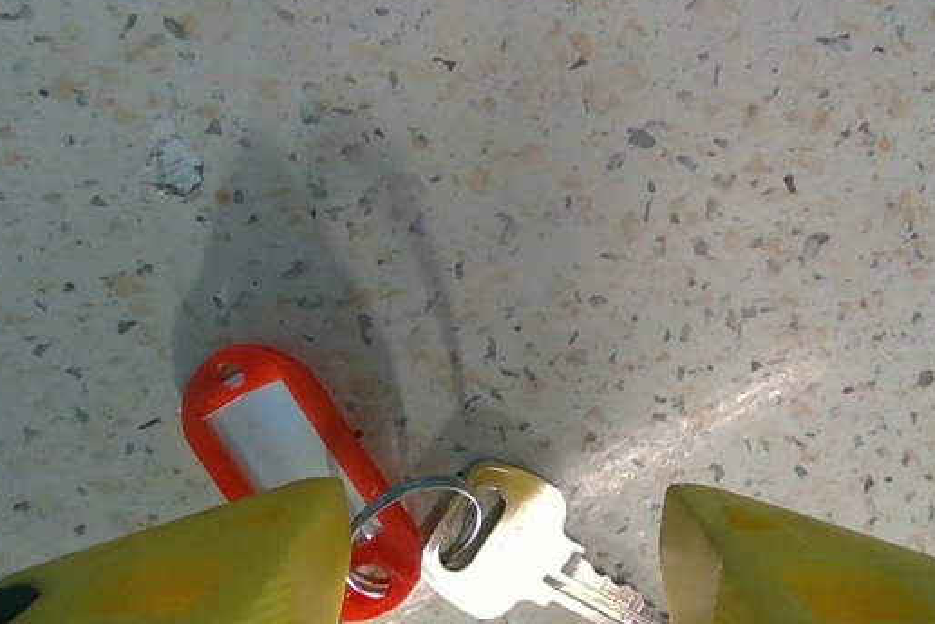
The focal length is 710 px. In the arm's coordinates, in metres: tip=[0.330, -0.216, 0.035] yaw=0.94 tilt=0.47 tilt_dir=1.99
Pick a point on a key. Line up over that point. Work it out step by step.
Key: at (523, 559)
Going straight down, the gripper lands at: (470, 461)
Gap right in the image ≈ 0.009 m
Gap up in the image ≈ -0.018 m
Image right, in the arm's axes = (cos(yaw), sin(yaw)) = (cos(0.94), sin(0.94)) = (0.590, 0.808)
Image up, in the arm's axes = (-sin(yaw), cos(yaw)) = (-0.808, 0.590)
Move = gap right · image right + gap up · image up = 0.009 · (0.590, 0.808) + (-0.018) · (-0.808, 0.590) = (0.020, -0.003) m
Goal = tip + move = (0.330, -0.216) + (0.020, -0.003) = (0.350, -0.219) m
Length of the move = √(0.020² + (-0.003)²) = 0.02022 m
Lined up before the move (within 0.02 m)? 0.02022 ≥ 0.02, so no
